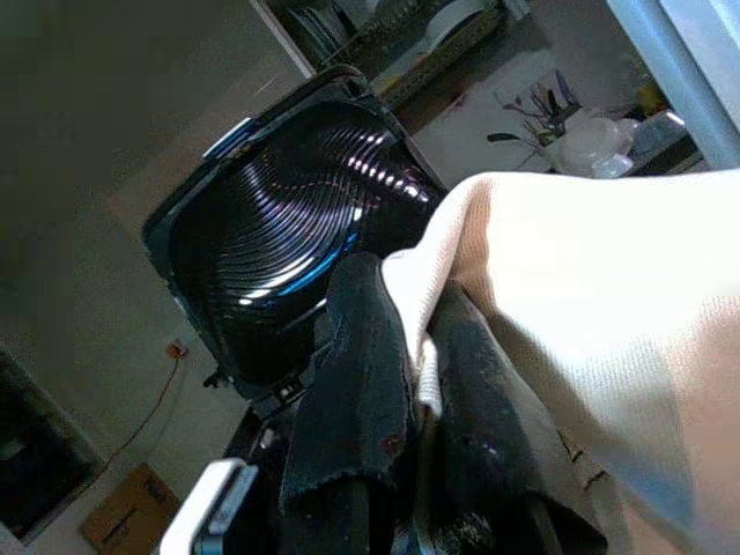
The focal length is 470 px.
### Find the distance between the surface at (485, 360) and the camera.
6.5 centimetres

### The cream knit cloth at pixel (556, 301) and the surface at (350, 193): which is further from the camera?
The surface at (350, 193)

### how far away is the surface at (258, 177) from the camera in this shot
84.2 centimetres

### the depth at the surface at (390, 160)?
79.4 centimetres

